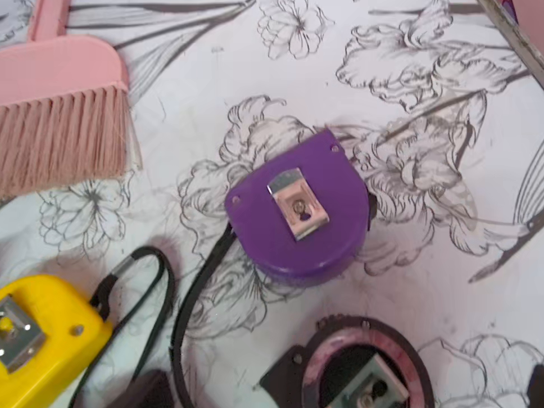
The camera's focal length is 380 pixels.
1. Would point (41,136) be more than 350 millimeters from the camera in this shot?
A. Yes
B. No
B
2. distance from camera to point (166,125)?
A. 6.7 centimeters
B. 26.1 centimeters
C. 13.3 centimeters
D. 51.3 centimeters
B
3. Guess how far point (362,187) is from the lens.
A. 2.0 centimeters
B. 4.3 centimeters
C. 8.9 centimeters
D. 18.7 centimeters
D
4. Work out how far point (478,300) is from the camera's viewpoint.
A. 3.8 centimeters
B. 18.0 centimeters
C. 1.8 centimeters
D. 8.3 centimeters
B
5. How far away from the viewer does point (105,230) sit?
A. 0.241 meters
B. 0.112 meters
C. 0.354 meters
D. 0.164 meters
A
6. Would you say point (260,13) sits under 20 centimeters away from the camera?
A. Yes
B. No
B
